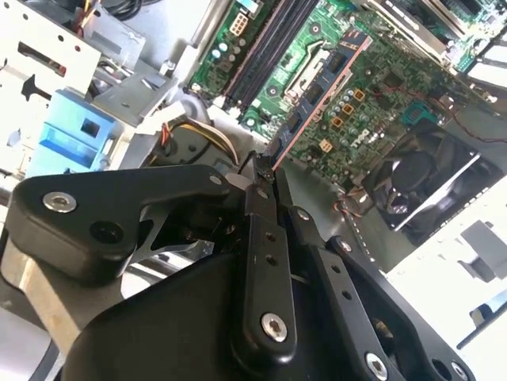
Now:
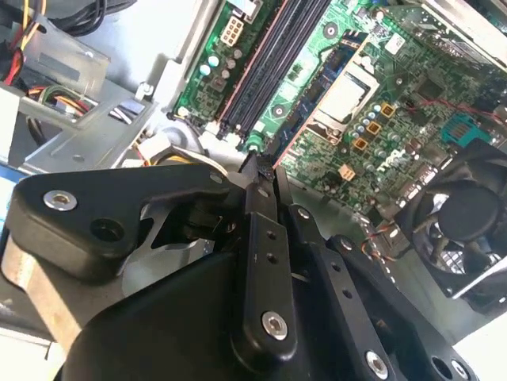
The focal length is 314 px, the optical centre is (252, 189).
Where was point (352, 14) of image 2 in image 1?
[332, 17]
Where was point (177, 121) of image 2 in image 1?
[190, 94]
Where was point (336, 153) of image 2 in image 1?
[317, 129]
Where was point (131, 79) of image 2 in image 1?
[156, 59]
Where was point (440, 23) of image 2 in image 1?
[389, 25]
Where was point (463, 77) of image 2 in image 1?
[419, 72]
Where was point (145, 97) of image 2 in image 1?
[167, 72]
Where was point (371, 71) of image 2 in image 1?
hidden
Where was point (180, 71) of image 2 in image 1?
[195, 54]
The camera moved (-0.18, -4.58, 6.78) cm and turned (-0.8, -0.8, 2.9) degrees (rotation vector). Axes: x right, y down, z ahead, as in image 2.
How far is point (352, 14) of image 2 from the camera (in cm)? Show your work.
In image 1: (332, 17)
Lens distortion: small
Without the rotation = (332, 17) rotated by (0.8, 0.8, -2.9) degrees = (328, 7)
Parallax in x = 328 − 352 = -24 px
Pixels from centre = 328 − 252 = 76 px
Depth = (focal length × move right − pixels from centre × move ahead) ÷ parallax = (314 × (-0.18) − 76 × 6.78) ÷ (-24) = (-56.52 − 515.28) ÷ (-24) = -571.8 ÷ (-24) = 23.8 cm
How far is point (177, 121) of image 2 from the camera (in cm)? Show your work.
In image 1: (190, 94)
Lens distortion: small
Without the rotation = (190, 94) rotated by (0.8, 0.8, -2.9) degrees = (189, 93)
Parallax in y = 93 − 121 = -28 px
Pixels from centre = 93 − 189 = -96 px
Depth = (focal length × move down − pixels from centre × move ahead) ÷ parallax = (314 × (-4.58) − (-96) × 6.78) ÷ (-28) = (-1438.12 − (-650.88)) ÷ (-28) = -787.24 ÷ (-28) = 28.1 cm
